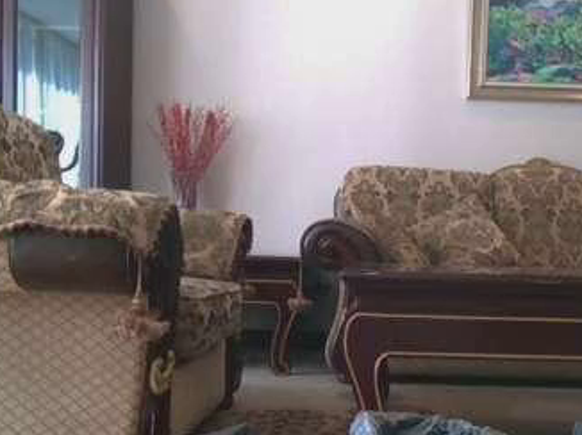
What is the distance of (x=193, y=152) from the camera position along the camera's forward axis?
3.656 meters

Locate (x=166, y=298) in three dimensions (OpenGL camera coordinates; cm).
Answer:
(-25.5, -17.1, -149.7)

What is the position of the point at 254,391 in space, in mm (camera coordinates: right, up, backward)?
(-133, -642, -2580)

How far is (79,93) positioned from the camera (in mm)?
3482

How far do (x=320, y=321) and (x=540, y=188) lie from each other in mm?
1235

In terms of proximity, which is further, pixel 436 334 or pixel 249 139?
pixel 249 139

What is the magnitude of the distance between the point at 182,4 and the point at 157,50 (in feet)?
0.890

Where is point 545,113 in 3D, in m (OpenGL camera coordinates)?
(1.318, 0.544, -3.566)

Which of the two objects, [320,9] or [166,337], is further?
[320,9]

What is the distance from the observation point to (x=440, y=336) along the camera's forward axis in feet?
5.286

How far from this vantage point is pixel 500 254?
118.72 inches

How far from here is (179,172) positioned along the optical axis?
3600mm

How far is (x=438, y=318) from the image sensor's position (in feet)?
5.292

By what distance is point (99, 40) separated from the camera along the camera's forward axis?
343.9cm

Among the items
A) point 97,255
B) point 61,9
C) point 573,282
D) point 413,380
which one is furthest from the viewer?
point 61,9

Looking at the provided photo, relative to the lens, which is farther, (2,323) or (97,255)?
(2,323)

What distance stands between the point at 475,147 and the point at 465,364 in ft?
4.411

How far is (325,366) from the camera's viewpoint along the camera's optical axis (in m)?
3.096

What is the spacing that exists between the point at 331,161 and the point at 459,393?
61.25 inches

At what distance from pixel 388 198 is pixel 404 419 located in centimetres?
219.8

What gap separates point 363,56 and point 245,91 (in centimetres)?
63.8

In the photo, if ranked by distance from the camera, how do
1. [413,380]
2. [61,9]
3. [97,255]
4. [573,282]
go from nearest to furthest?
[97,255] < [573,282] < [413,380] < [61,9]

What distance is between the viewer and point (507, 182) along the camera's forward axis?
3.340m
